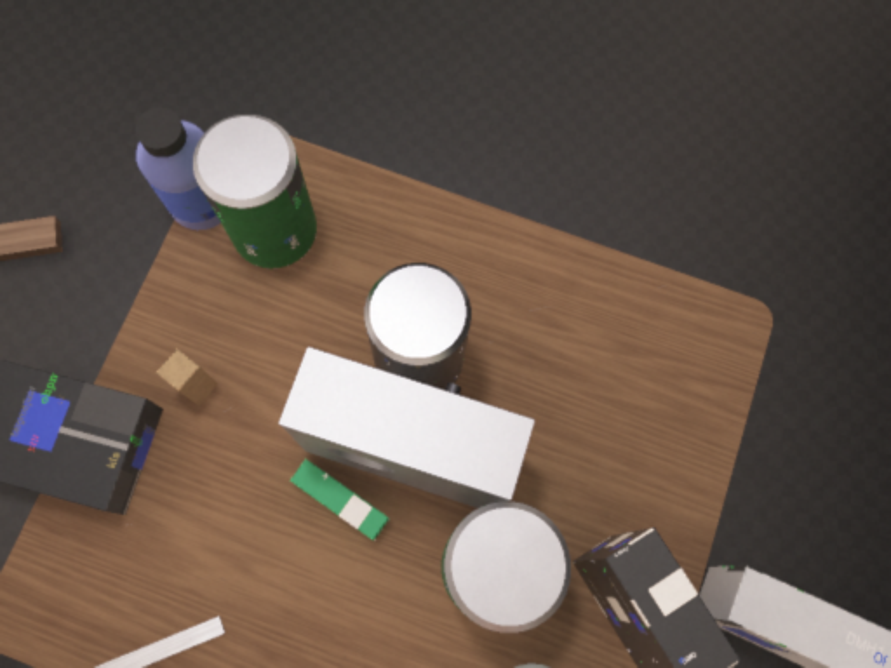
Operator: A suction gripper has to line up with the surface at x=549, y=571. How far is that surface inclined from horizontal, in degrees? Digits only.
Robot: 0
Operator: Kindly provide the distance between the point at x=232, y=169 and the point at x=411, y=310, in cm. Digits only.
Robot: 14.8
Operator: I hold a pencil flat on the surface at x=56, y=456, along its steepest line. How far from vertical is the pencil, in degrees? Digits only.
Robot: 90
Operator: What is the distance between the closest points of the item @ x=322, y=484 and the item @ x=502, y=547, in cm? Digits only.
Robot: 4.3
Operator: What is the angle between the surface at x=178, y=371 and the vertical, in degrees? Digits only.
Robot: 89
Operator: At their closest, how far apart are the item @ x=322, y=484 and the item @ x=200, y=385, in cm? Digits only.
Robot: 8.9
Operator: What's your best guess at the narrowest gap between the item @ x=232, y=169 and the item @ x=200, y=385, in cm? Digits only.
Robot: 8.8
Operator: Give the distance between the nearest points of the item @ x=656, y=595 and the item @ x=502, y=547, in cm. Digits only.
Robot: 1.8
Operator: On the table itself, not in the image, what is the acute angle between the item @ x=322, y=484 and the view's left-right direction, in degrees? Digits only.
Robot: 35
